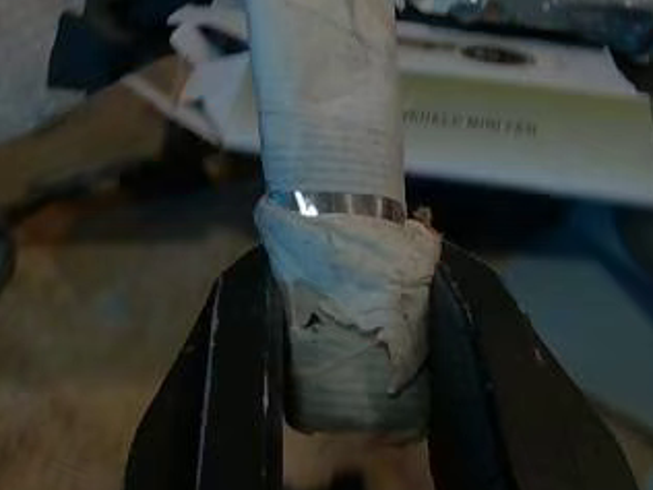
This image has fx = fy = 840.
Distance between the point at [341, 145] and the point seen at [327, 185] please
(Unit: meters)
I get 0.005 meters.
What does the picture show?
A dark two-jaw gripper holding a pale, wrinkled, wrapped object with a shiny band, in front of a cluttered background.
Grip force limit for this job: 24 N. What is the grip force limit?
24 N
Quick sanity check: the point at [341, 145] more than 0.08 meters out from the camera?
Yep.
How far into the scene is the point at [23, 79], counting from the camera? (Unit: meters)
Somewhere near 0.341 meters.
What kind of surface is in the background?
A blurry brownish surface
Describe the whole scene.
Two dark gripper jaws hold a pale, wrapped, tube-like object with a shiny silver band around it and a torn, wrinkled covering near its lower end. Behind it are a white and pale green box with printed lettering and other blurry clutter. The scene is dimly lit, with a brownish surface below.
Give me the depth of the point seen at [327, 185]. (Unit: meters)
That's 0.096 meters.
